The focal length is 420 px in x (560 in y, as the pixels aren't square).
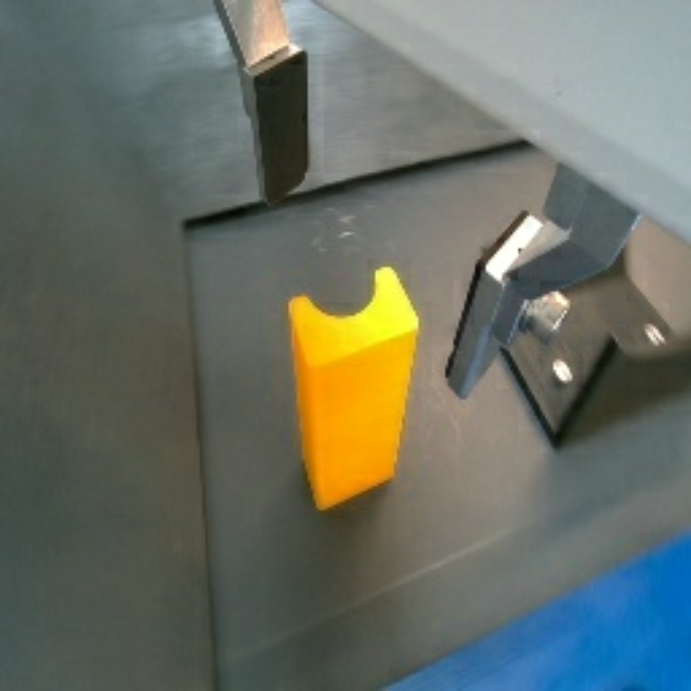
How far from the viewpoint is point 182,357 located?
271 mm

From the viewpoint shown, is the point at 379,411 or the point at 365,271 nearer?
the point at 379,411

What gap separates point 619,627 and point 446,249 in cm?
23.1

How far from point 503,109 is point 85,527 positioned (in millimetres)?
191

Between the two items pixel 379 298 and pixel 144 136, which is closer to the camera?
pixel 379 298

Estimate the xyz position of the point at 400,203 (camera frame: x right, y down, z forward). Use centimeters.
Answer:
(5.6, -9.6, 37.3)

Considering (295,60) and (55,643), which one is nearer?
(295,60)

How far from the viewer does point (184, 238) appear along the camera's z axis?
1.141 feet

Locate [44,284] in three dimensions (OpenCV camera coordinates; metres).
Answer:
(-0.151, -0.025, 0.216)

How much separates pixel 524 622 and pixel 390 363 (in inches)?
3.64

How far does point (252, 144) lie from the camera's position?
1.158 ft

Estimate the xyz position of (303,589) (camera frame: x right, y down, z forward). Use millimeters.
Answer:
(-17, 93, 217)

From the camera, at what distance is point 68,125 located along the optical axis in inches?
11.39

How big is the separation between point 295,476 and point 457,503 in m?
0.094

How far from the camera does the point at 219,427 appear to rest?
26.3 centimetres

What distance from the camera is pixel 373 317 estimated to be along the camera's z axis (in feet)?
0.568

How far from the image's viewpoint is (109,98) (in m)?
0.328

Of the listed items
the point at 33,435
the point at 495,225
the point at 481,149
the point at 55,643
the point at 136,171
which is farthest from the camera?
the point at 481,149

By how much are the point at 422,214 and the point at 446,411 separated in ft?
0.498

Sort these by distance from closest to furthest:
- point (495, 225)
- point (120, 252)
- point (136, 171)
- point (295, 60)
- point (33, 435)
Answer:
1. point (295, 60)
2. point (33, 435)
3. point (120, 252)
4. point (136, 171)
5. point (495, 225)

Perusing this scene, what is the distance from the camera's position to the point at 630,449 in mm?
257

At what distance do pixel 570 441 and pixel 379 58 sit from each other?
0.283 metres

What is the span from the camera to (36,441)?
17.7 centimetres
